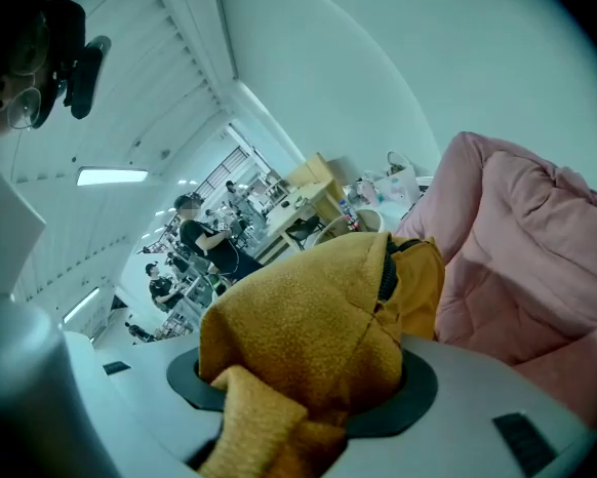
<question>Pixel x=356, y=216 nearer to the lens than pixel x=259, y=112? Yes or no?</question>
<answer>yes</answer>
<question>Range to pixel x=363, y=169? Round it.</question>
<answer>1.3 metres</answer>
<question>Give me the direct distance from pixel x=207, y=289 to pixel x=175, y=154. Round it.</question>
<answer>3.2 metres</answer>
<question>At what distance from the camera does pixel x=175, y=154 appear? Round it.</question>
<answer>2.4 metres</answer>
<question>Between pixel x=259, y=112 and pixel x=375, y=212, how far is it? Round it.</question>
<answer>2.0 metres</answer>
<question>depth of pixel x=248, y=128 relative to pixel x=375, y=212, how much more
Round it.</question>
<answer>1.4 metres</answer>
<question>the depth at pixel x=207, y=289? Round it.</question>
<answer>3.7 metres</answer>
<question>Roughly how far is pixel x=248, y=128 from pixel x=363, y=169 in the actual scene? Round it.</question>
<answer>2.4 metres</answer>
